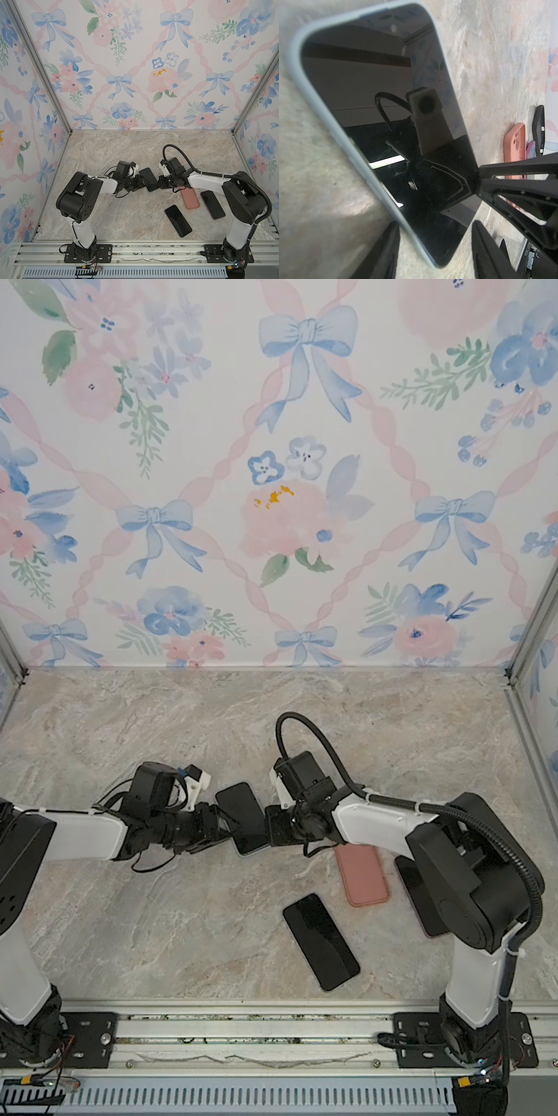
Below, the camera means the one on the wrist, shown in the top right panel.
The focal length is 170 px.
In the wrist camera, up or down from the end effector centerline, how far is the pale blue phone case at (x=344, y=146) (cm)?
Move 5.0 centimeters up.
What lateral correction lines the TCP up with the pale blue phone case at (x=344, y=146) (cm)?
Roughly 3.8 centimeters to the left for the pale blue phone case at (x=344, y=146).
